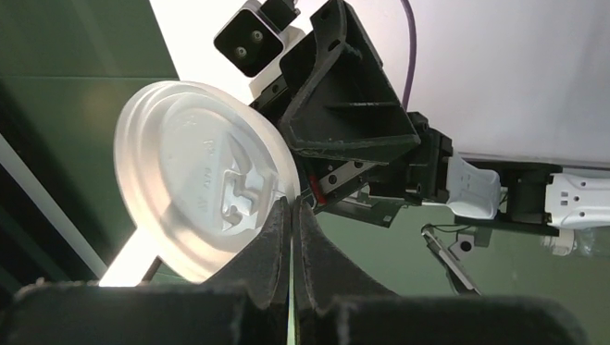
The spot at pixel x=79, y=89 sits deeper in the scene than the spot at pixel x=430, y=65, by 730 mm.
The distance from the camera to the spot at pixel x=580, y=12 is 538 mm.
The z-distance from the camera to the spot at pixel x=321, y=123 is 169 mm.
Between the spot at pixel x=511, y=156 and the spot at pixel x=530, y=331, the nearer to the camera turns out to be the spot at pixel x=530, y=331.
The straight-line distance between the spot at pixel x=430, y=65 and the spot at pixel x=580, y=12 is 206 mm.
